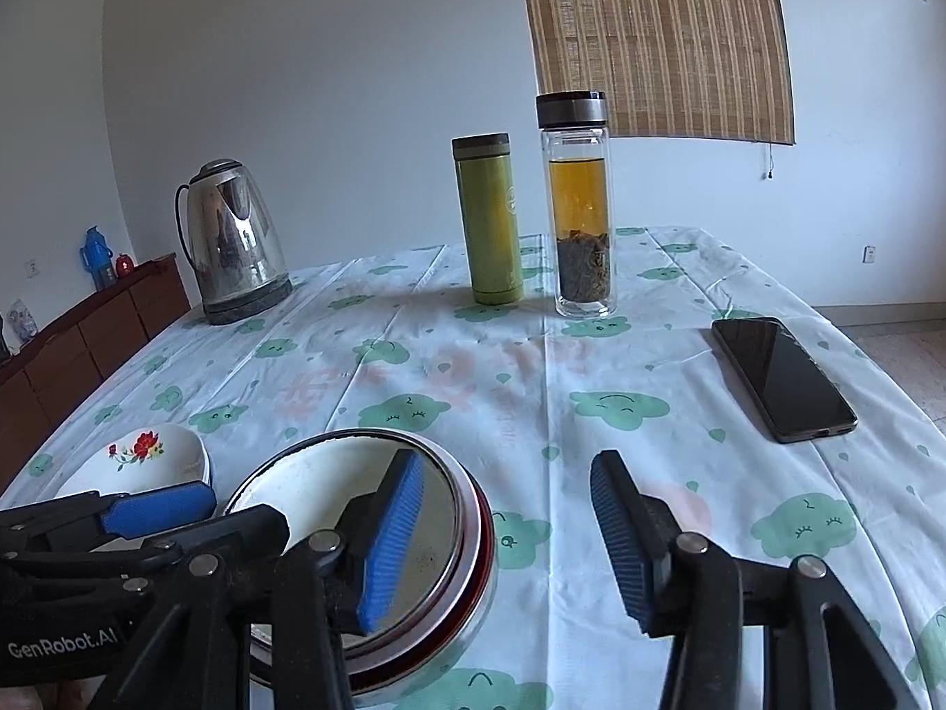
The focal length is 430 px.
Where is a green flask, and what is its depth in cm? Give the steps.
Position in the image: (490, 220)
Opposite edges: (462, 223), (515, 217)
Apparent size = √((515 − 462)² + (223 − 217)²) = 53 px
Physical size ≈ 5.7 cm
Depth = focal length × physical size / apparent size = 430 × 5.7 / 53 = 46.2 cm
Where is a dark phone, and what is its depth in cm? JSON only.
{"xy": [783, 379], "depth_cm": 27.3}
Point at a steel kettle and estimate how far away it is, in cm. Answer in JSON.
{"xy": [234, 234], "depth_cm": 52.2}
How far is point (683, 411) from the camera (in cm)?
27.3
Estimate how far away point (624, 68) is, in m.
1.410
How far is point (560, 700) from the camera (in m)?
0.125
